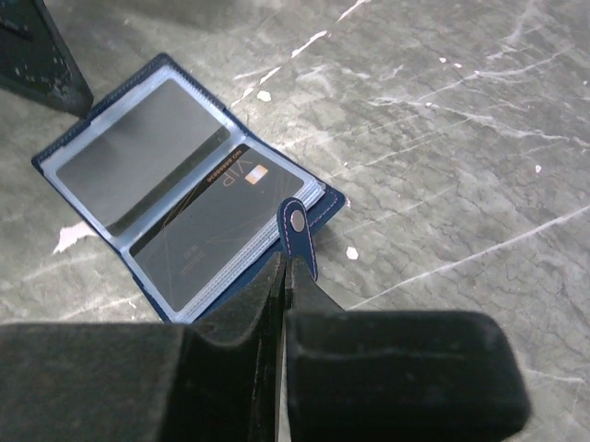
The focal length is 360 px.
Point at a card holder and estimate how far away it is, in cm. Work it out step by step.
Position in the image: (60, 163)
Endpoints: (112, 247), (250, 131)
Apparent size = sqrt((250 - 112)^2 + (247 - 131)^2) = 180 px
Actual size: about 10.1 cm
Distance = focal length * actual size / apparent size = 360 * 10.1 / 180 = 20.2 cm
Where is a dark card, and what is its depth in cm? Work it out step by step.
Position in the image: (222, 214)
Endpoints: (152, 282), (273, 163)
Apparent size = sqrt((273 - 152)^2 + (282 - 163)^2) = 170 px
Actual size: about 8.9 cm
Distance = focal length * actual size / apparent size = 360 * 8.9 / 170 = 18.8 cm
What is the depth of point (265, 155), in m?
0.203
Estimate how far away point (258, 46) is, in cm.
23.6
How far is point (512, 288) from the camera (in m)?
0.208
